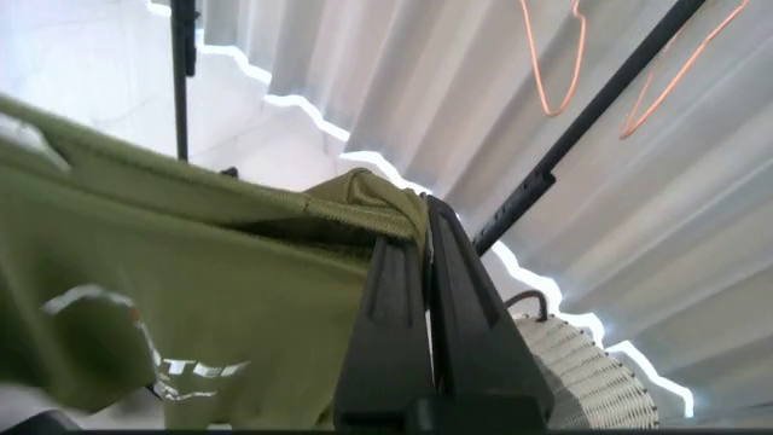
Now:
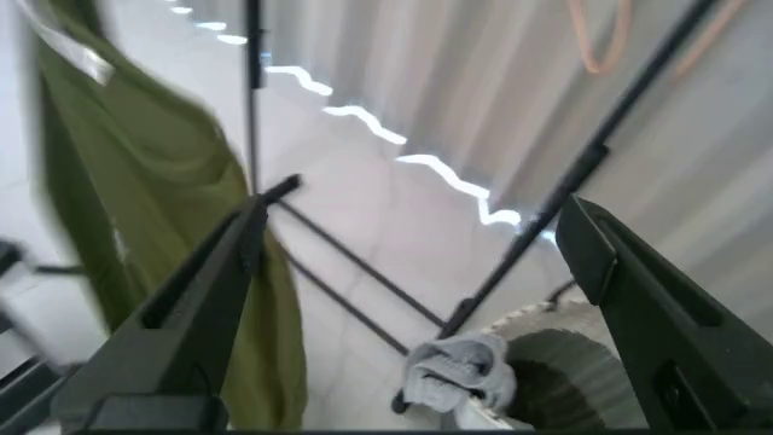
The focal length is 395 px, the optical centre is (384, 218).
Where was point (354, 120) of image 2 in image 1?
[297, 111]
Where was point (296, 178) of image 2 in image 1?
[233, 171]
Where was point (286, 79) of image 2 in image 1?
[224, 61]
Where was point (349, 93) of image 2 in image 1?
[292, 83]
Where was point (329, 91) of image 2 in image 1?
[269, 77]
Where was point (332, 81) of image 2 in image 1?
[274, 69]
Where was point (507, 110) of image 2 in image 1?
[454, 115]
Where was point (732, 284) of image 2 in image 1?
[645, 292]
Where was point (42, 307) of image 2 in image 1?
out of view
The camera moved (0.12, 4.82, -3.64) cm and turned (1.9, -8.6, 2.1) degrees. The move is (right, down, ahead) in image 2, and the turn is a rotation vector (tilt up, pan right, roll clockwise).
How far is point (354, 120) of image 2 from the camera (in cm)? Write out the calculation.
Same point in image 1: (297, 111)
Lens distortion: small
With the camera's turn undone = (297, 111) rotated by (-1.9, 8.6, -2.1) degrees = (355, 129)
Parallax in y = 129 - 120 = 9 px, too small to triangulate
Depth by eye ≈ 171.5 cm
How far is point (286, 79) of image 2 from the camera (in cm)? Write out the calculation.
Same point in image 1: (224, 61)
Lens distortion: small
With the camera's turn undone = (224, 61) rotated by (-1.9, 8.6, -2.1) degrees = (286, 88)
Parallax in y = 88 - 79 = 9 px, too small to triangulate
Depth by eye ≈ 180.4 cm
